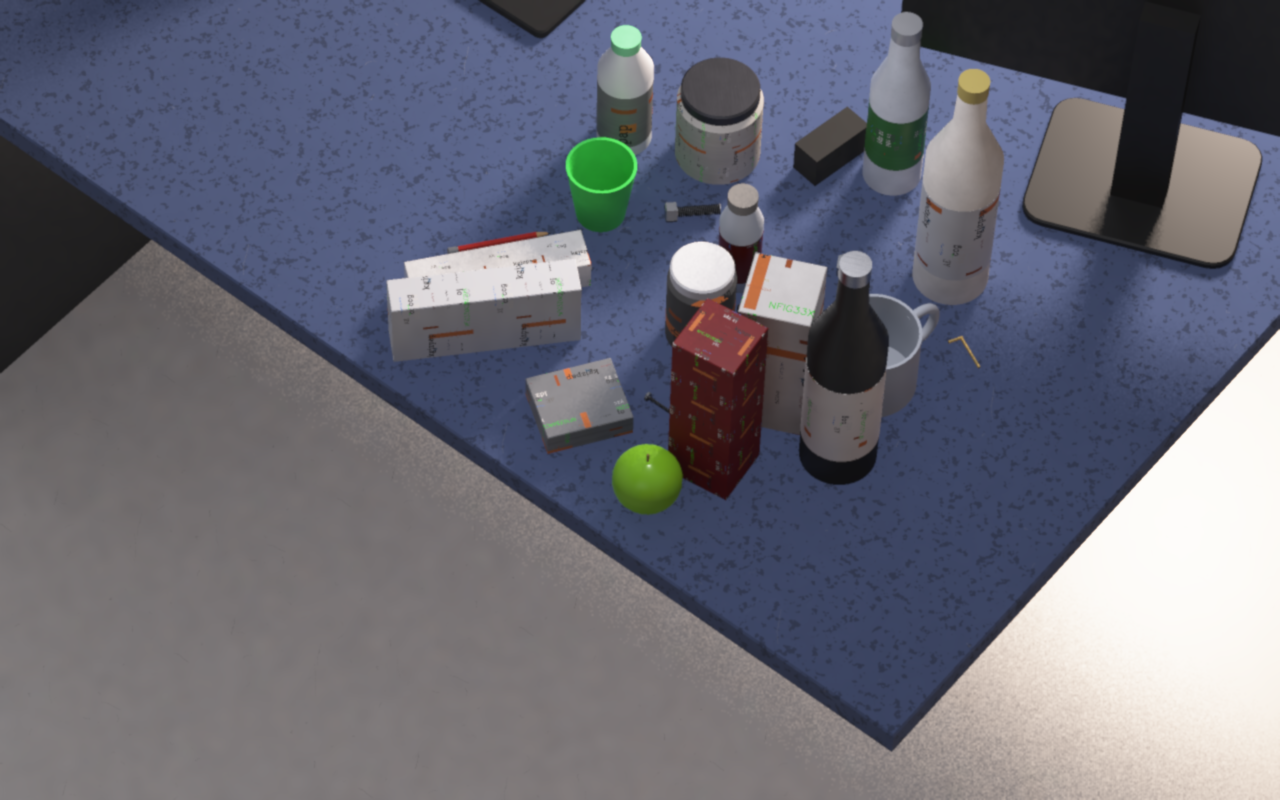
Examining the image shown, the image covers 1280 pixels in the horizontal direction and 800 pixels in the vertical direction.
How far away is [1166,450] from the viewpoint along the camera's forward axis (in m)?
4.28

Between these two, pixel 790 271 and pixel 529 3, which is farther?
pixel 529 3

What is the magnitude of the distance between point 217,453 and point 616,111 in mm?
940

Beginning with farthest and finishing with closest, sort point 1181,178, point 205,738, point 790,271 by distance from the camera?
point 205,738 > point 1181,178 > point 790,271

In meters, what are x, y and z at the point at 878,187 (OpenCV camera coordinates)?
(0.241, -0.215, 4.430)

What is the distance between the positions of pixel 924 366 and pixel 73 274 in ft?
4.31

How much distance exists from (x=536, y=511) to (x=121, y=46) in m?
0.86

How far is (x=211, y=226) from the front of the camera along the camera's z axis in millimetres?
4395

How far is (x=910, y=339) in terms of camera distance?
4.28 metres

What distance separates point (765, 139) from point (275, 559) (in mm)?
912

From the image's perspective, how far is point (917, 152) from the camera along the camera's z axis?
4392 mm

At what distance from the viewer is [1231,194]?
4430 millimetres

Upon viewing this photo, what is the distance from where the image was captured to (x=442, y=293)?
167.23 inches

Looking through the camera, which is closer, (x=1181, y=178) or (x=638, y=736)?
(x=1181, y=178)

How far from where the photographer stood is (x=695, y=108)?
4356mm

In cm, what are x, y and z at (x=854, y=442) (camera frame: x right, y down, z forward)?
(20.4, 4.0, 417.0)

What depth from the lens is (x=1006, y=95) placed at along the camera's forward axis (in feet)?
14.81
